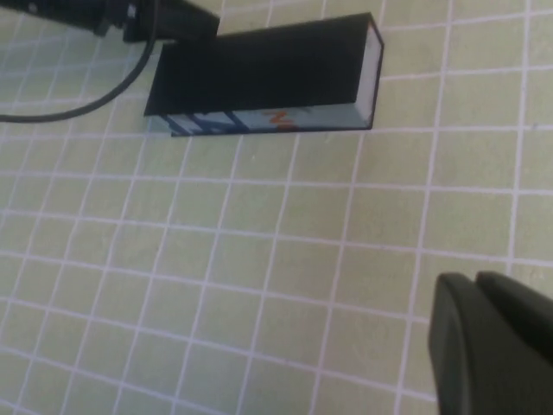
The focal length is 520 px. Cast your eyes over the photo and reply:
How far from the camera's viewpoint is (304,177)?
0.372m

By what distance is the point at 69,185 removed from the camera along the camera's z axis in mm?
475

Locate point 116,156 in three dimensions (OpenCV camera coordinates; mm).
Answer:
(-139, -54, 461)

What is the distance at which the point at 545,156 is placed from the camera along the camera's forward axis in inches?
12.06

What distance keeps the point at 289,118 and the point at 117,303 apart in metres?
0.193

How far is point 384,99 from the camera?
365mm

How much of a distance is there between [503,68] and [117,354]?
32.9 cm

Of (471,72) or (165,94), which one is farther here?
(165,94)

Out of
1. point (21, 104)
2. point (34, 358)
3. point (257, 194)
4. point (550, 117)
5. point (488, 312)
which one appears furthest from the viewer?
point (21, 104)

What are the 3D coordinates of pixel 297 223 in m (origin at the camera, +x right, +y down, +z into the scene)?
(0.016, 0.003, 0.362)

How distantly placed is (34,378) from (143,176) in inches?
7.06

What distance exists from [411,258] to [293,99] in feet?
0.428

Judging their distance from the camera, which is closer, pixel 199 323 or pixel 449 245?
pixel 449 245

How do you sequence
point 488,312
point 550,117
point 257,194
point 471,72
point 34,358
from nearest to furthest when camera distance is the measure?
point 488,312 < point 550,117 < point 471,72 < point 257,194 < point 34,358

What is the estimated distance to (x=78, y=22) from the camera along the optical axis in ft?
1.217

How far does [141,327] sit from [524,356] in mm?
341

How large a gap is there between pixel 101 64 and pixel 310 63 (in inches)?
9.99

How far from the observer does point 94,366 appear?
39.4cm

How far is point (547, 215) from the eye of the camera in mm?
296

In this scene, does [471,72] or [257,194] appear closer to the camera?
[471,72]

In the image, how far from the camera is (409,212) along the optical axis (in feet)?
1.081

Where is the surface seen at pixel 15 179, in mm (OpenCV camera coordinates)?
(-250, -38, 512)

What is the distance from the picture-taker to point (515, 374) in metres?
0.076
